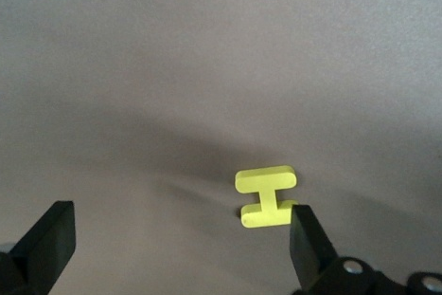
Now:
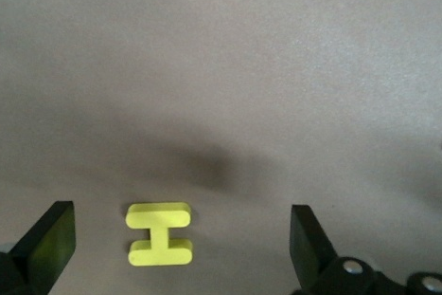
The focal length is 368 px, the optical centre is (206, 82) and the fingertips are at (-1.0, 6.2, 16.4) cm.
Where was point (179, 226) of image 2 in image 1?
[286, 187]
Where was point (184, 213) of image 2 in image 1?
[289, 175]
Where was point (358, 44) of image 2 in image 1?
out of view
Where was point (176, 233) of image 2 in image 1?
[282, 194]
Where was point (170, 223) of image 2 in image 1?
[278, 185]
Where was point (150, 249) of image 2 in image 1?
[260, 212]
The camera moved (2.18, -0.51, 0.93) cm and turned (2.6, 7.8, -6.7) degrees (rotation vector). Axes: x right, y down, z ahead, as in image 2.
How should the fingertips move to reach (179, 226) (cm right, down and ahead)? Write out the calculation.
Same point in image 1: (286, 187)
Lens distortion: small
Without the rotation = (286, 187) rotated by (-2.6, -7.8, 6.7) degrees = (222, 209)
Disparity in x = 222 - 179 = 43 px
Pixels from centre = 222 - 206 = 16 px
Depth = (focal length * move right - pixels from centre * move ahead) / disparity = (368 * 2.18 - 16 * 0.93) / 43 = (802.24 - 14.88) / 43 = 787.36 / 43 = 18.3 cm
Right of the camera = (x - centre x) * depth / focal length = (179 - 206) * 18.3 / 368 = -1.3 cm
Down from the camera = (y - centre y) * depth / focal length = (226 - 82) * 18.3 / 368 = 7.2 cm
Offset = (right, down, depth) - fingertips = (-1.3, 7.2, 18.3) - (-1.0, 6.2, 16.4) = (-0.3, 1.0, 1.9) cm
Between the fingers? no
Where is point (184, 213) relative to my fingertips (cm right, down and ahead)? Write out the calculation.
Same point in image 1: (289, 175)
Lens distortion: small
Without the rotation = (289, 175) rotated by (-2.6, -7.8, 6.7) degrees = (226, 197)
Disparity in x = 226 - 184 = 42 px
Pixels from centre = 226 - 206 = 20 px
Depth = (focal length * move right - pixels from centre * move ahead) / disparity = (368 * 2.18 - 20 * 0.93) / 42 = (802.24 - 18.6) / 42 = 783.64 / 42 = 18.7 cm
Right of the camera = (x - centre x) * depth / focal length = (184 - 206) * 18.7 / 368 = -1.1 cm
Down from the camera = (y - centre y) * depth / focal length = (213 - 82) * 18.7 / 368 = 6.7 cm
Offset = (right, down, depth) - fingertips = (-1.1, 6.7, 18.7) - (-1.0, 6.2, 16.4) = (-0.1, 0.5, 2.3) cm
Between the fingers? no
